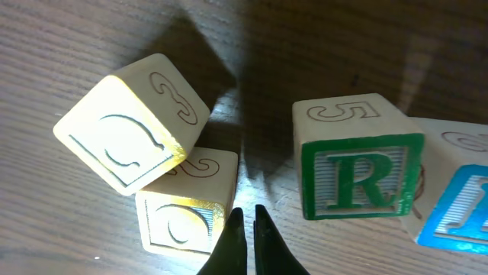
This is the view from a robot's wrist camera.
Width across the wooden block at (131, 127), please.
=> The width of the wooden block at (131, 127) is 41 mm.
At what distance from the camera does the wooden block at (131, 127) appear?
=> The estimated depth of the wooden block at (131, 127) from the camera is 67 mm.
